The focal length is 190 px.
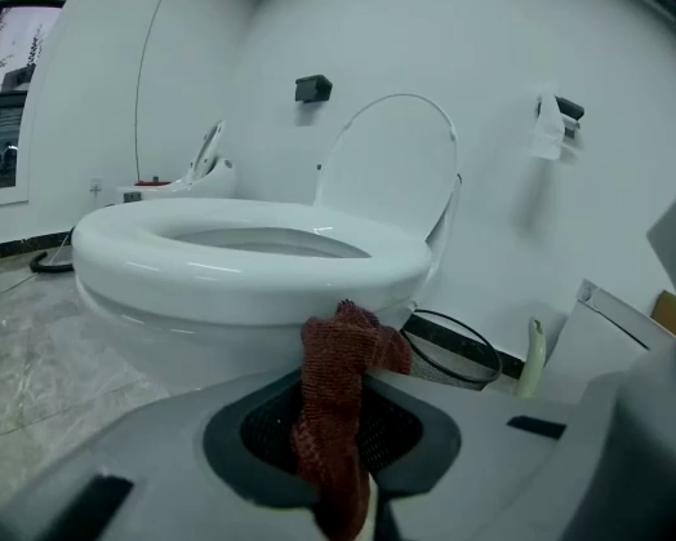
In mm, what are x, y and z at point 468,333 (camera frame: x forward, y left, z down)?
(745, -574, 275)

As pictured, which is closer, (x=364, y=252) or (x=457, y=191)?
(x=364, y=252)

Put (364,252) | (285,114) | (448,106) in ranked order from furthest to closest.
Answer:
(285,114) → (448,106) → (364,252)

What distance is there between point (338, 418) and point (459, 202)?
843 millimetres

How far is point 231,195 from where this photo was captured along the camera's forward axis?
950 mm

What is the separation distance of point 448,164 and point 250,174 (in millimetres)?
1223

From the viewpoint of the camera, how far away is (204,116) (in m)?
1.154

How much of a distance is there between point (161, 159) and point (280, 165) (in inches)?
40.91

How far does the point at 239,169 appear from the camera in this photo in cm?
121.9

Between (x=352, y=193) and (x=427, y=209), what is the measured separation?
0.194 meters

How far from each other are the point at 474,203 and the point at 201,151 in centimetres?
147.0

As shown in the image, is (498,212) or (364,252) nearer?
(364,252)

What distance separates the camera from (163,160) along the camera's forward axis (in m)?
1.053

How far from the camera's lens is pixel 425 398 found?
68 mm

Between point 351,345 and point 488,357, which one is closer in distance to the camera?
point 351,345

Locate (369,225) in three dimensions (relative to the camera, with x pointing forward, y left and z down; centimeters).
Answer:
(41.1, -6.9, -9.8)

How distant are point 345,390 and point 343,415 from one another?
16mm

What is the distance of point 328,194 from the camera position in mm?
519

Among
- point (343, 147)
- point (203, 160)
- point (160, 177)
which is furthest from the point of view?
point (160, 177)

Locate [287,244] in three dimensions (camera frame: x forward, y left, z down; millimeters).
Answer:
(393, 106, -54)

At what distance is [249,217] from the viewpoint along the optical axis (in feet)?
1.062

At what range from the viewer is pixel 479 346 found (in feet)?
2.368

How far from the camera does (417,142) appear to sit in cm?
42.6
